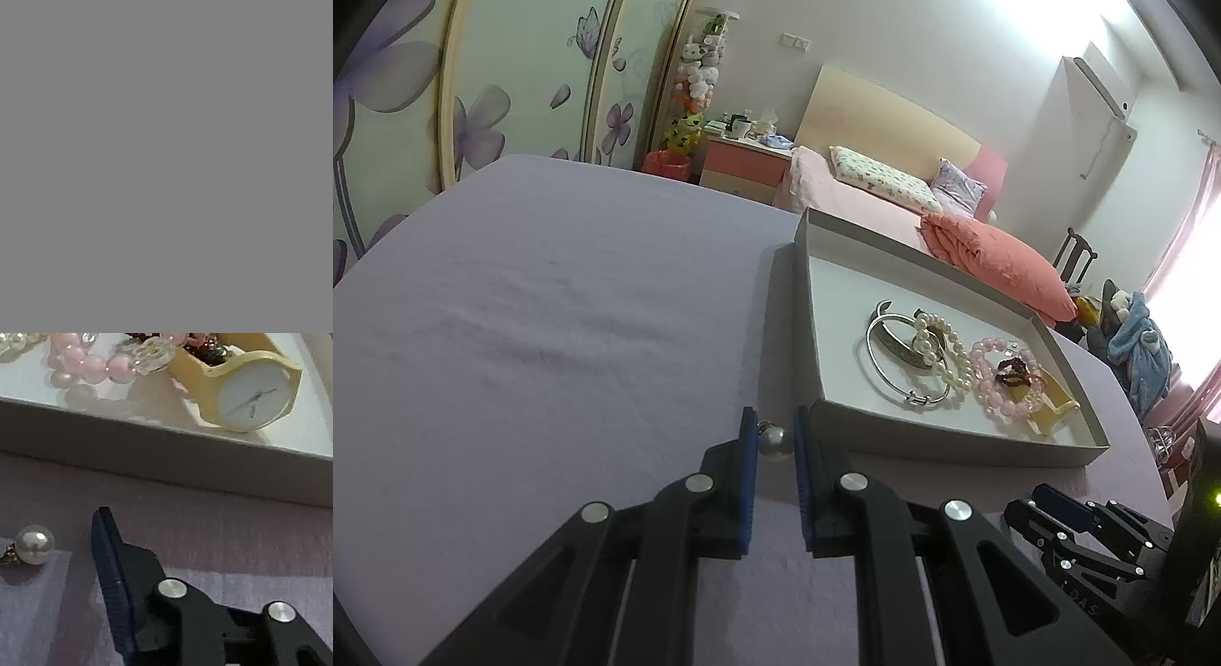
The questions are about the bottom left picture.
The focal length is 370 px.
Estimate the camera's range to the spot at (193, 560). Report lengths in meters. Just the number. 0.137
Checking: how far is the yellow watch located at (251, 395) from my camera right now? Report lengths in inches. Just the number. 5.9
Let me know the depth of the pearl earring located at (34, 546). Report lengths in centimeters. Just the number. 11.3
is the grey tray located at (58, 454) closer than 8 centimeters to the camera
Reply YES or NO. NO
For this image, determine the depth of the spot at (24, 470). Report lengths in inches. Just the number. 5.3
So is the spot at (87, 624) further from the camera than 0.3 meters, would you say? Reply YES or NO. NO
